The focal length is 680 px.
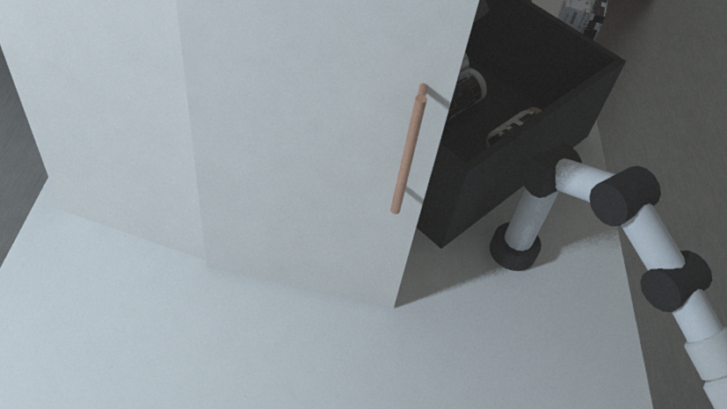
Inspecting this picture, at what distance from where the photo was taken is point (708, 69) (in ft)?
8.391

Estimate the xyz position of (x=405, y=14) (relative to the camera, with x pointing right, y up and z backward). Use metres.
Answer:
(0.037, 0.164, -0.587)

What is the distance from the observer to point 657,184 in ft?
2.562

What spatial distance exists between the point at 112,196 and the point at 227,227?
17.3 centimetres

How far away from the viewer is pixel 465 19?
0.580m

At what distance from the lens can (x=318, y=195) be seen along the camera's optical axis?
788 millimetres

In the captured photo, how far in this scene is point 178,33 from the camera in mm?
664

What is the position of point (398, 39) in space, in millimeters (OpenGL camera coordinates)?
(32, 148, -607)

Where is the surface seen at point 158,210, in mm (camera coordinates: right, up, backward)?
(-272, -8, -901)

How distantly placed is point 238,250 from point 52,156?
27.1 cm

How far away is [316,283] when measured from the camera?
0.926m

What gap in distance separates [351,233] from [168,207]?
0.818 ft

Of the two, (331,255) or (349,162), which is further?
(331,255)

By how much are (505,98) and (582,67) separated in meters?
0.160

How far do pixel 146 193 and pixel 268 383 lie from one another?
0.953ft

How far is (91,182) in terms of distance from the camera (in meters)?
0.904

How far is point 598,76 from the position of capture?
41.46 inches

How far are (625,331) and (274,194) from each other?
0.539 m

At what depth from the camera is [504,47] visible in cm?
124.5
